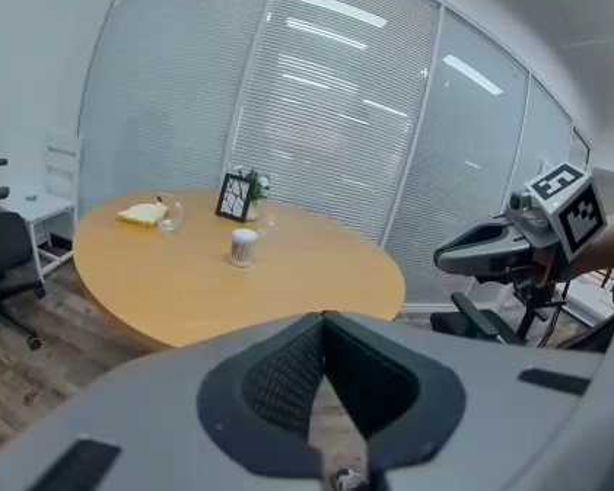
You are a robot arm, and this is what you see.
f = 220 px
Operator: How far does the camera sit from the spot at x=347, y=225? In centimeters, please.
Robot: 138.2 centimeters.
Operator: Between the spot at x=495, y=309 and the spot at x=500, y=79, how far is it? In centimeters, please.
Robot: 170.8 centimeters.
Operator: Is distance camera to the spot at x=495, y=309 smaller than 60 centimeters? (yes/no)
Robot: No.
